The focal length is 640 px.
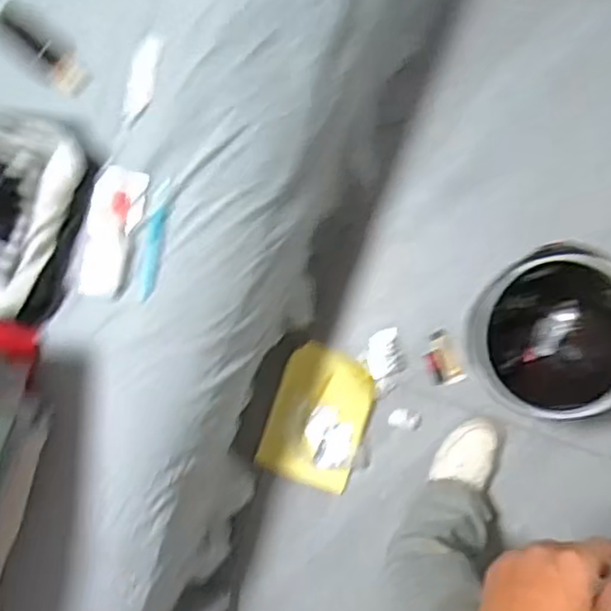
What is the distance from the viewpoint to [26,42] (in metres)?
0.856

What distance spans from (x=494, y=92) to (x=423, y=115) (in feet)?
0.494

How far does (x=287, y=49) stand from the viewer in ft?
2.770

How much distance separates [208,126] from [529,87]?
752 mm

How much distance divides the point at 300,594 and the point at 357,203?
797mm

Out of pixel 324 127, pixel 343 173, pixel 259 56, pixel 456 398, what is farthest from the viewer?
pixel 456 398

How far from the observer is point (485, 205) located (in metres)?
1.292

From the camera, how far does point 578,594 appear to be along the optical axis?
454mm

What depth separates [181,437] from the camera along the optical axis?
897 mm

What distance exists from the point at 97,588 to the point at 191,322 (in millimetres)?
407

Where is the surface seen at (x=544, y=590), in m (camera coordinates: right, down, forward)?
(0.175, 0.208, 0.459)

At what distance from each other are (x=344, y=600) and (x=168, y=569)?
0.443 metres

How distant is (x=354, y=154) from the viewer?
3.786 ft

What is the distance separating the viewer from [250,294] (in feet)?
2.983

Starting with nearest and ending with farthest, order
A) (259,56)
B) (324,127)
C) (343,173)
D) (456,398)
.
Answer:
(259,56) < (324,127) < (343,173) < (456,398)

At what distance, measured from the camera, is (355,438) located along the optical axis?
1.262 m

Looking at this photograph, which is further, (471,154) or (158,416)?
(471,154)

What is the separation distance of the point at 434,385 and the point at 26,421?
0.765 m

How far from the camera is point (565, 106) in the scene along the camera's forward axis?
131.7 centimetres

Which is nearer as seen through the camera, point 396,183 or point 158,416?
point 158,416

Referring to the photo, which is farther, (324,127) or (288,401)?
(288,401)

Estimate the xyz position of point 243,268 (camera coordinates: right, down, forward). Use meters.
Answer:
(-0.087, -0.050, 0.896)

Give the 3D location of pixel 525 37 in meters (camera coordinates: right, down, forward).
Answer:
(0.424, -0.514, 1.298)
